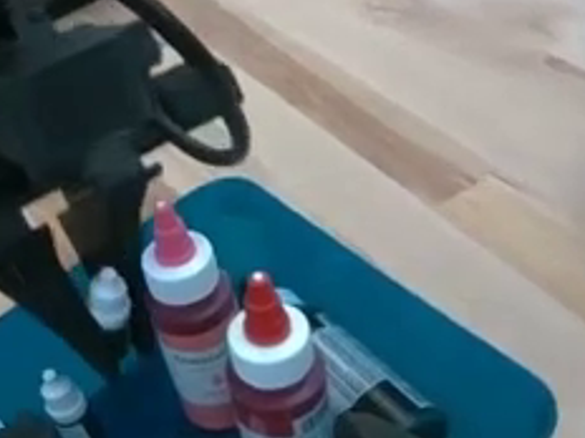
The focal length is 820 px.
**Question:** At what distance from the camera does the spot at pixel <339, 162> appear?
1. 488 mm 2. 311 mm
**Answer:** 1.

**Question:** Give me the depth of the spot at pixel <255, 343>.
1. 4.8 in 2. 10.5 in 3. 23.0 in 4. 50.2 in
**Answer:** 2.

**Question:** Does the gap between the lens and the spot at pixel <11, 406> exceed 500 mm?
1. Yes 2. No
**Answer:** 2.

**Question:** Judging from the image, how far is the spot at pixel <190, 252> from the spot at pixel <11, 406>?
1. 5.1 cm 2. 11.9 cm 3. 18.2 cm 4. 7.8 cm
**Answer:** 2.

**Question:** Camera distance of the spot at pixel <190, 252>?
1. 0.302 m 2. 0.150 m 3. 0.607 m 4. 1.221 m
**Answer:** 1.

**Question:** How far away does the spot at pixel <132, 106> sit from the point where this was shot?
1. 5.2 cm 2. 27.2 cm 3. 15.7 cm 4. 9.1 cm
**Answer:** 2.

